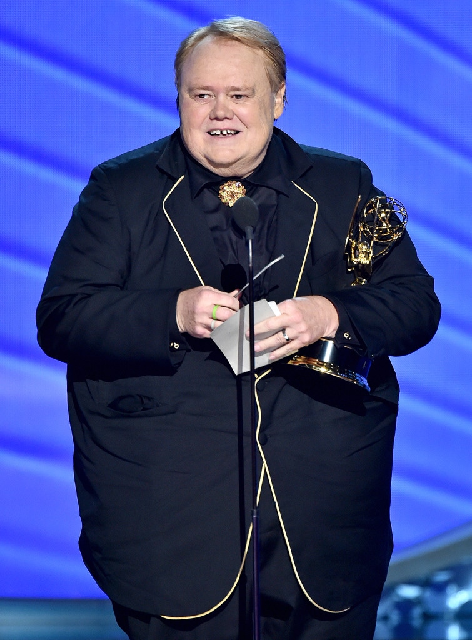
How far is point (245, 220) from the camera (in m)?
12.07
